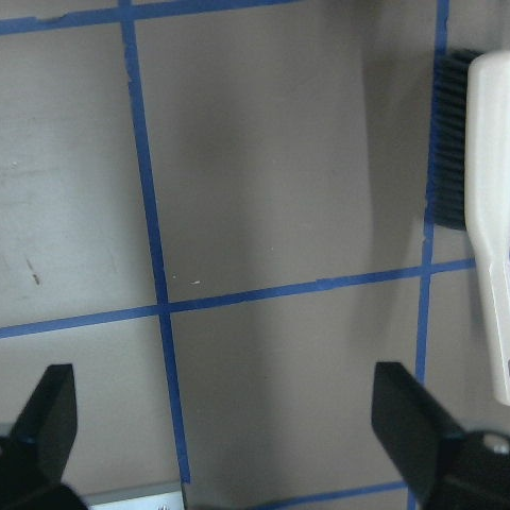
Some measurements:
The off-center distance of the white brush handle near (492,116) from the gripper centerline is 19.9 cm to the right.
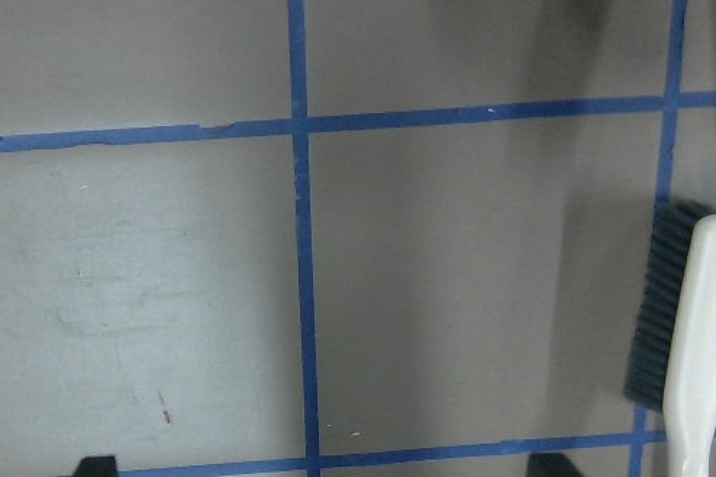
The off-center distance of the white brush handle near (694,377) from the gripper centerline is 25.0 cm to the right.
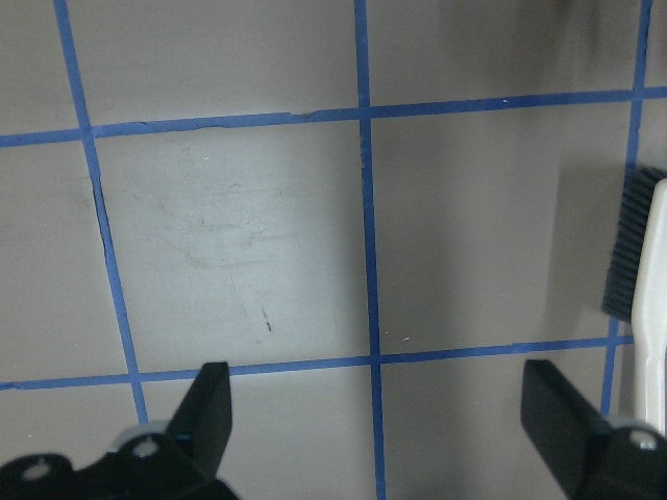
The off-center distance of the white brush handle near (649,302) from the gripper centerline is 25.2 cm to the right.
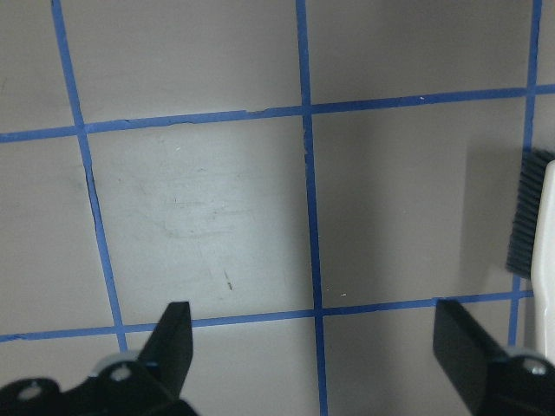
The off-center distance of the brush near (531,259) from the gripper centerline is 27.1 cm to the right.
